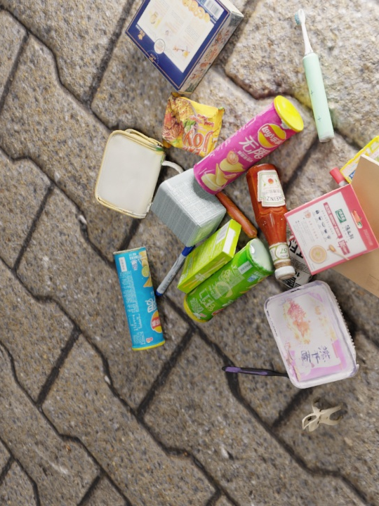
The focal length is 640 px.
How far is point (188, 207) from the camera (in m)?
1.181
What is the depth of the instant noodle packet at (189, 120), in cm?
123.1
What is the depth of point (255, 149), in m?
1.114
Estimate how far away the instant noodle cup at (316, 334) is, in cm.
113.7
